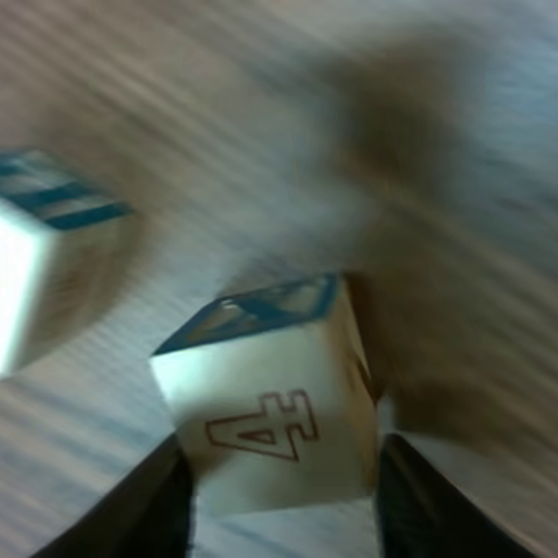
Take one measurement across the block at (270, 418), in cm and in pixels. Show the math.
Real size ≈ 3.9 cm
Edge pixels: (242, 295), (291, 506)
Size in the image = sqrt((291 - 242)^2 + (506 - 295)^2) = 217 px
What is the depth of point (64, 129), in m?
0.105
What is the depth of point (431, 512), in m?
0.064
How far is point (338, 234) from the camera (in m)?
0.098
